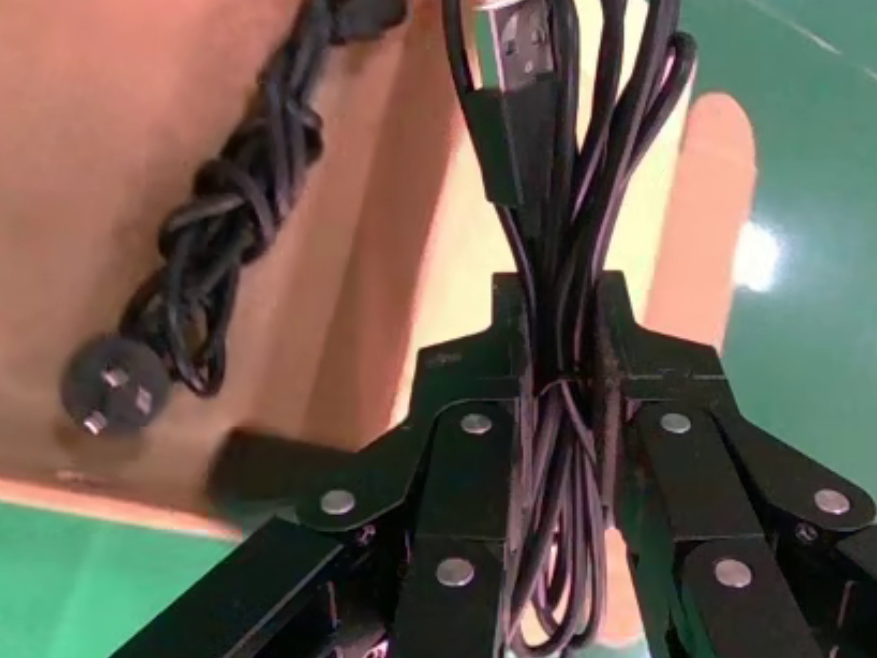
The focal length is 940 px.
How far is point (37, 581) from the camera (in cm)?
32.6
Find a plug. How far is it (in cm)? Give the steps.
Pixel: (116, 384)
Edge pixels: (61, 384), (168, 384)
Apparent size = 168 - 61 = 107 px
True size ≈ 3.6 cm
Distance = focal length × true size / apparent size = 940 × 3.6 / 107 = 31.6 cm
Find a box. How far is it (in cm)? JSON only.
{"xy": [80, 54], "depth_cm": 33.3}
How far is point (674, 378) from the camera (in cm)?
12.3
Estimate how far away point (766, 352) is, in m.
0.543
